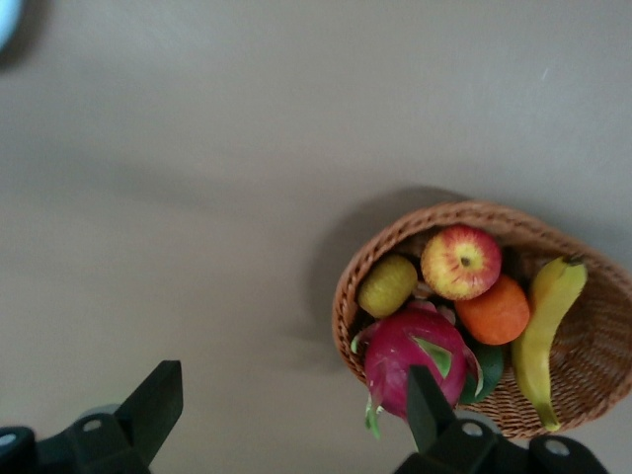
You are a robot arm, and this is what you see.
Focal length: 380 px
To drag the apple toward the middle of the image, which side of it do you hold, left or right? left
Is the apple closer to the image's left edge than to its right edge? no
